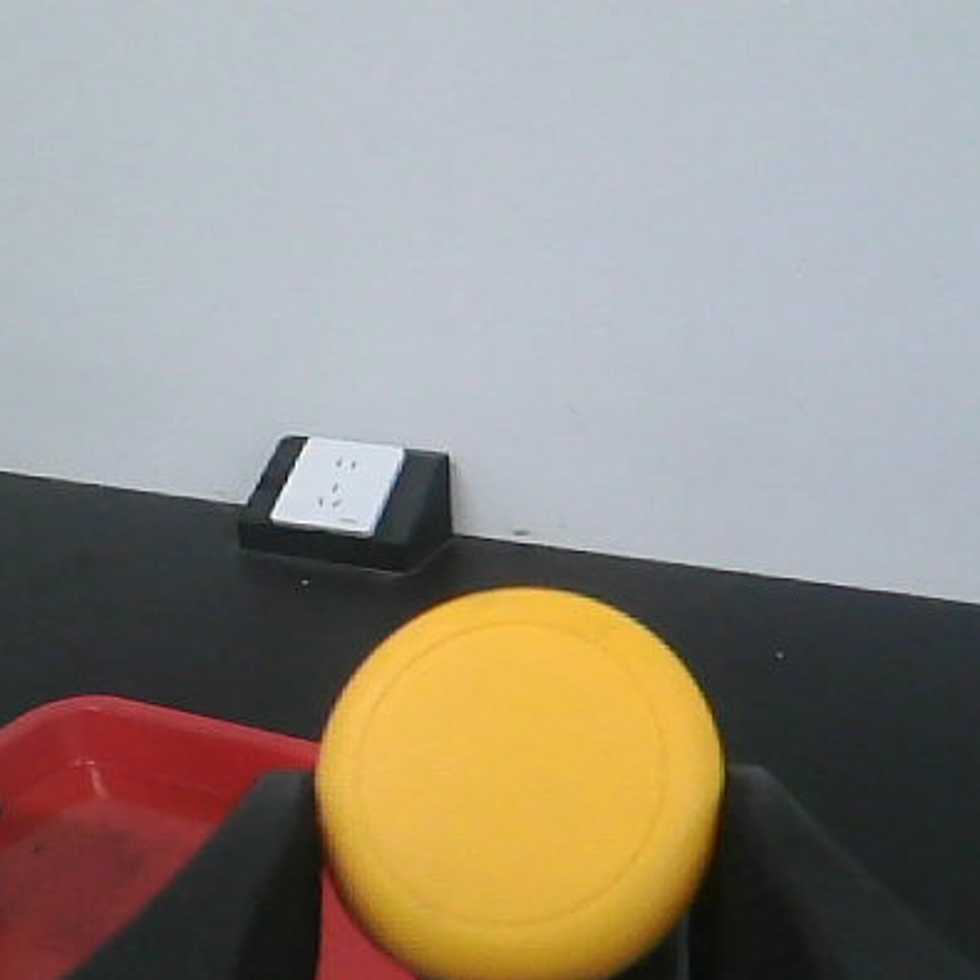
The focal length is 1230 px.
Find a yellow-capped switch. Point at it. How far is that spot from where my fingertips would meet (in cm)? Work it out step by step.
Where the fingertips would meet: pixel (509, 860), depth ≈ 12.0 cm
Yellow-capped switch: pixel (522, 743), depth ≈ 11.0 cm
Forward = object depth - fingertip depth = 11.0 - 12.0 = -1.0 cm
Right of the fingertips ≈ 0.1 cm
Down from the fingertips ≈ -1.3 cm
Distance = √(forward² + right² + down²) = √((-1.0)² + 0.1² + (-1.3)²) = 1.6 cm
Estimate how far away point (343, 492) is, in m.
0.945
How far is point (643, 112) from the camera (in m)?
0.821
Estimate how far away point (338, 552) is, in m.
0.925
